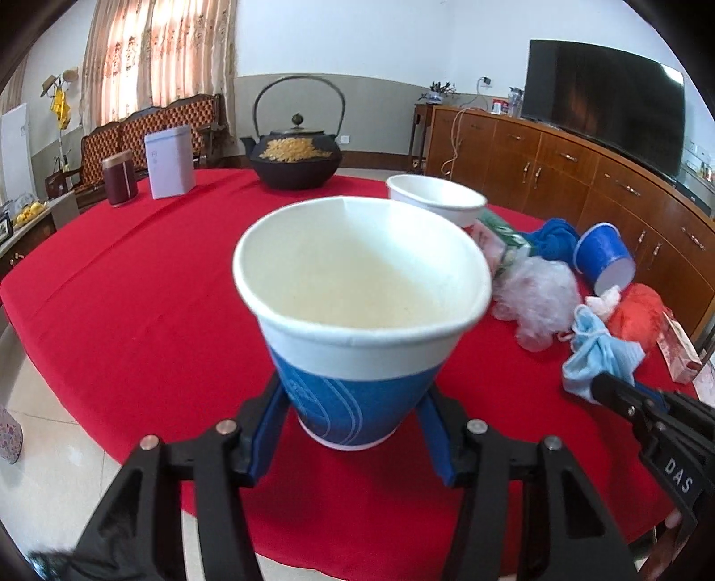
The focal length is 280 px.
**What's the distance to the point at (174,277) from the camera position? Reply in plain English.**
The distance between the camera and the point at (174,277) comes out to 0.204 m.

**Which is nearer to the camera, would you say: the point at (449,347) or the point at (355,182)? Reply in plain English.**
Comparing the point at (449,347) with the point at (355,182), the nearer to the camera is the point at (449,347).

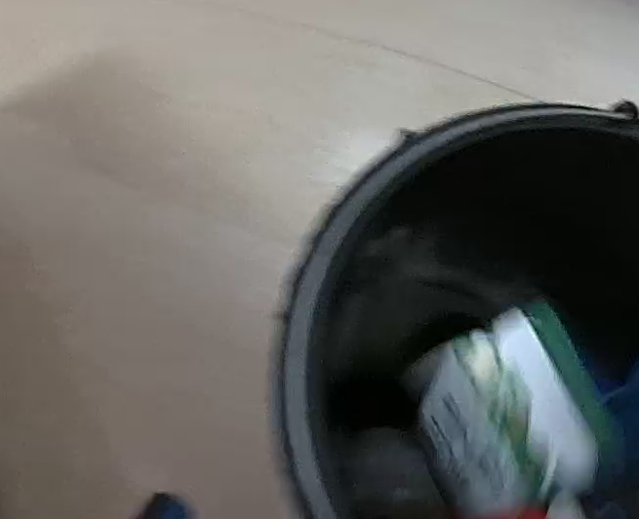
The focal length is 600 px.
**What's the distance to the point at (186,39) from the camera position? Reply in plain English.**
The distance between the camera and the point at (186,39) comes out to 0.659 m.

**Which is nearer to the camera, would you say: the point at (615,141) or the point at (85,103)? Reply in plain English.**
Comparing the point at (615,141) with the point at (85,103), the nearer to the camera is the point at (615,141).

